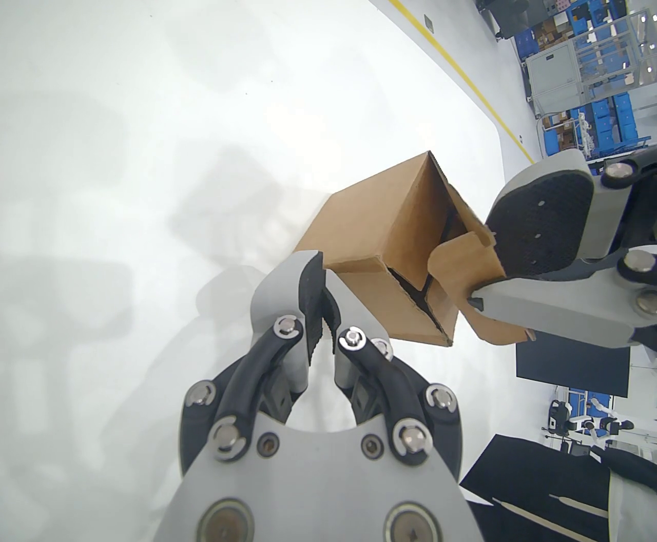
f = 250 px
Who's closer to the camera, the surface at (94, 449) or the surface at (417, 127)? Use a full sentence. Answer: In this photo, of the surface at (94, 449) and the surface at (417, 127), the one closer to the camera is the surface at (94, 449).
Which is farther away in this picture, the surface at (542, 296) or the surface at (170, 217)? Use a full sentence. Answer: Of the surface at (542, 296) and the surface at (170, 217), the one sitting further away is the surface at (170, 217).
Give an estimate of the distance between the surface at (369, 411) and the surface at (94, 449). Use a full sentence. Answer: The direct distance between the surface at (369, 411) and the surface at (94, 449) works out to 0.123 m.
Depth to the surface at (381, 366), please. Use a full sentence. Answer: The surface at (381, 366) is at a depth of 0.077 m.
